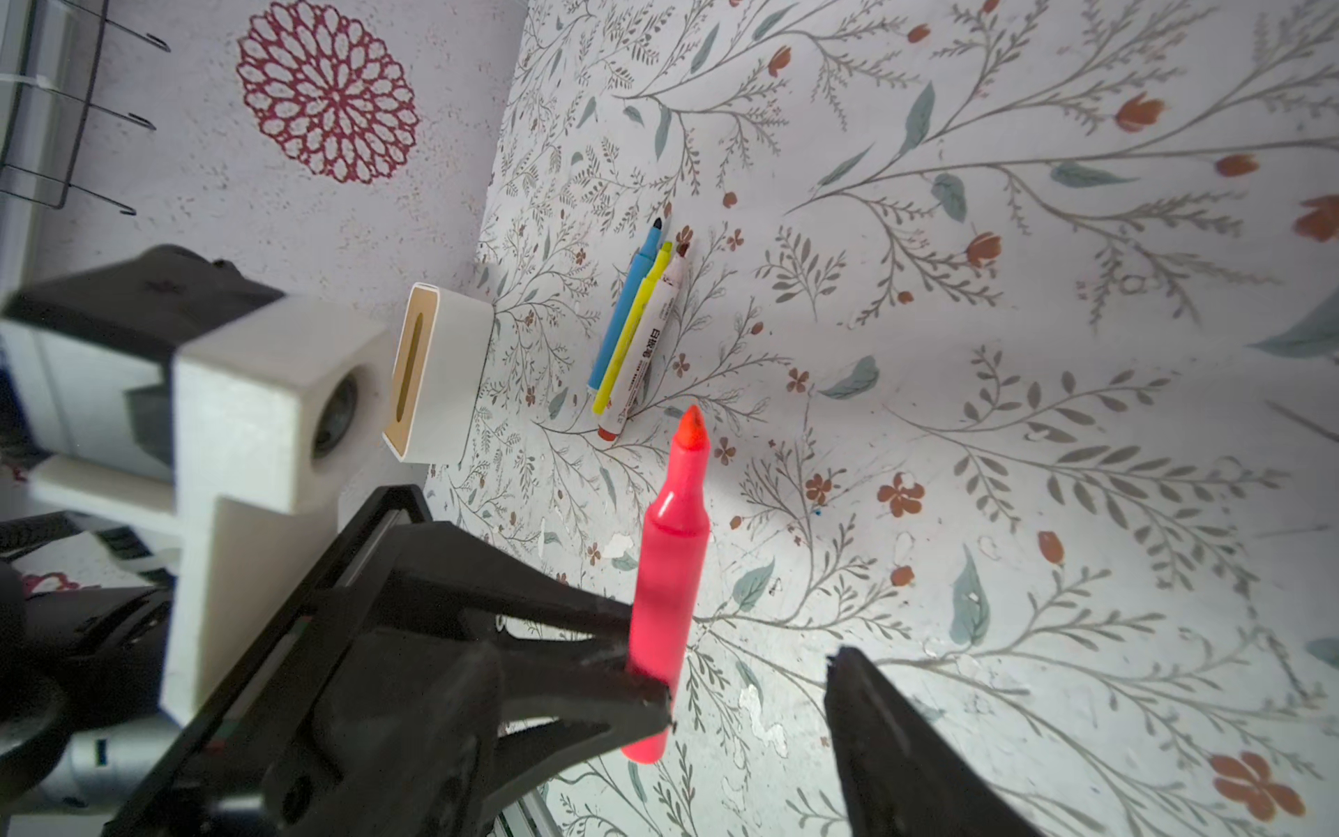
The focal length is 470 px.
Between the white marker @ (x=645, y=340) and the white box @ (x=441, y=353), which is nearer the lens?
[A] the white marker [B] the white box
A
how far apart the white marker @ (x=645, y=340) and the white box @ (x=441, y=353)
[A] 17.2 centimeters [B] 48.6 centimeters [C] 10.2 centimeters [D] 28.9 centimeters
D
